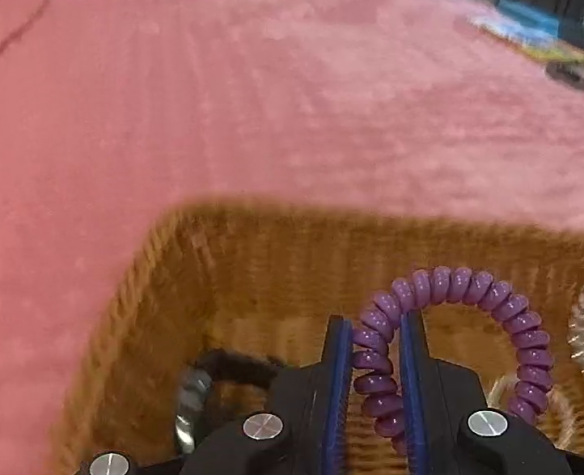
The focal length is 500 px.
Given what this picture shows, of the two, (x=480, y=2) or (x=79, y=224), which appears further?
(x=480, y=2)

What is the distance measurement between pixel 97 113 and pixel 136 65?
149mm

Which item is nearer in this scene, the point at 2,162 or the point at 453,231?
the point at 453,231

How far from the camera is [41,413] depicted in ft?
0.730

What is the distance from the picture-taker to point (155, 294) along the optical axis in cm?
22.6

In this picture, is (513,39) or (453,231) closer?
(453,231)

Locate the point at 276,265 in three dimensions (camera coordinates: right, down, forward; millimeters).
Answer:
(-9, 15, 274)

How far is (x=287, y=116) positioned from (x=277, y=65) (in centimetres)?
16.3

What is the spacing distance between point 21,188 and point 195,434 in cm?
29.9

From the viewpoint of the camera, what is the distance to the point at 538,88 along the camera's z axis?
25.25 inches

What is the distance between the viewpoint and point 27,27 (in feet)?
2.569

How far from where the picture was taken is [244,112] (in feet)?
1.650

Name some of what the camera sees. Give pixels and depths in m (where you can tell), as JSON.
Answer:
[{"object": "purple coiled hair tie", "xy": [482, 310]}, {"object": "wicker basket", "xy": [264, 255], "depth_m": 0.273}]

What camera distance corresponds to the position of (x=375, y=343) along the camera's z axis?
119mm

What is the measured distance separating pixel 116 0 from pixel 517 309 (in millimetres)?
1078

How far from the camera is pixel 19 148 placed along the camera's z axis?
429 mm

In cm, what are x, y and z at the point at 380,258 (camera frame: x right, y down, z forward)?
(4.8, 1.2, 26.8)

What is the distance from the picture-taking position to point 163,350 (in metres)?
0.223
